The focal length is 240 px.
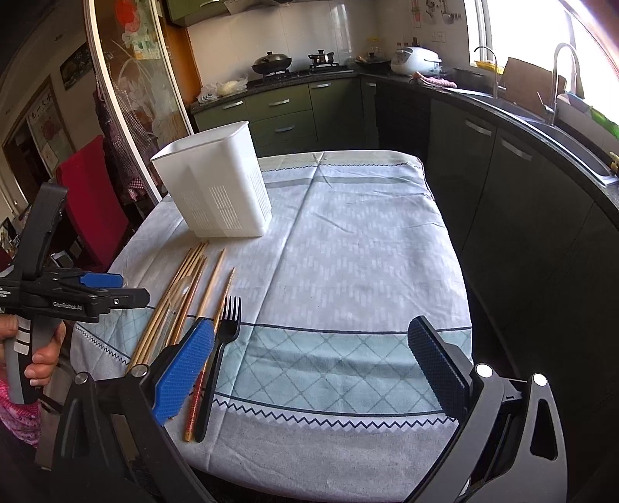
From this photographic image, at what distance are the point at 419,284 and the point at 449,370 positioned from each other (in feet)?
0.645

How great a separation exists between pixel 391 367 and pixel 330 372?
0.189 feet

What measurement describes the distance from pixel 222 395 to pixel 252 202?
0.236 m

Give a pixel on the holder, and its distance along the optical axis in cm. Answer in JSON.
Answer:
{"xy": [216, 185], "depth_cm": 28.4}

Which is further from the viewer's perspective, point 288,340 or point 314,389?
point 288,340

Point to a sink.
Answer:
[541,127]

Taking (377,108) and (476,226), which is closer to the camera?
(476,226)

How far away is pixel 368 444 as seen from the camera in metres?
0.151

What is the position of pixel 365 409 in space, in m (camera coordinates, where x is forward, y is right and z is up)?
(0.174, 0.051, -0.136)

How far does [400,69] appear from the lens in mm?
1080

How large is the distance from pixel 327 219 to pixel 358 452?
299 mm

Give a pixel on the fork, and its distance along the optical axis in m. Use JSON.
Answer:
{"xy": [220, 355], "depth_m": 0.227}

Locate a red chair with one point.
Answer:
[92,202]

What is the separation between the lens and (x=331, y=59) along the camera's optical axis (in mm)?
1472

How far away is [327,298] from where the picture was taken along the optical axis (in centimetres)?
26.1

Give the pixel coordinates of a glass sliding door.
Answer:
[127,96]

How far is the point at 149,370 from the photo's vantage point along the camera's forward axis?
0.219 ft

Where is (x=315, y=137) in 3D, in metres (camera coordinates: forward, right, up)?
(1.756, 0.066, 0.946)

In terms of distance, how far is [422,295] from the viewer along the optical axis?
0.241 m

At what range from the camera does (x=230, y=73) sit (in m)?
1.620

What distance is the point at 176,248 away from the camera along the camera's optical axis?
0.374 metres

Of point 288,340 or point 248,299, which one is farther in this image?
point 248,299
